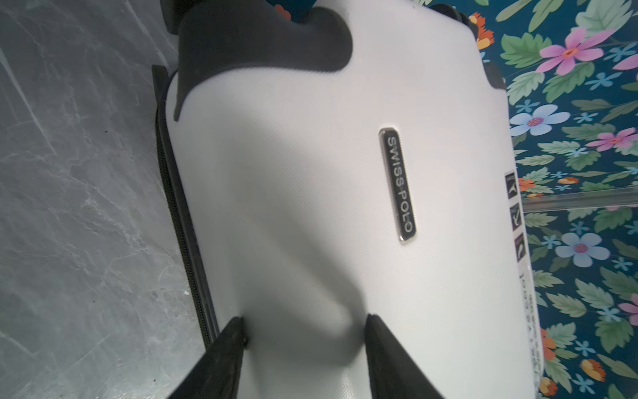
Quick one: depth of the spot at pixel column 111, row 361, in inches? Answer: 8
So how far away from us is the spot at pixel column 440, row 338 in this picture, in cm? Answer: 12
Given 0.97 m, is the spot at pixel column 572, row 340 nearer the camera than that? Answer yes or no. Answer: yes
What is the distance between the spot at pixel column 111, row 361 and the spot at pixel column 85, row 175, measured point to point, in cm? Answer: 17
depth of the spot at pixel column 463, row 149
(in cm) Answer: 15
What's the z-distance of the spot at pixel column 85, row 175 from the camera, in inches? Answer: 9
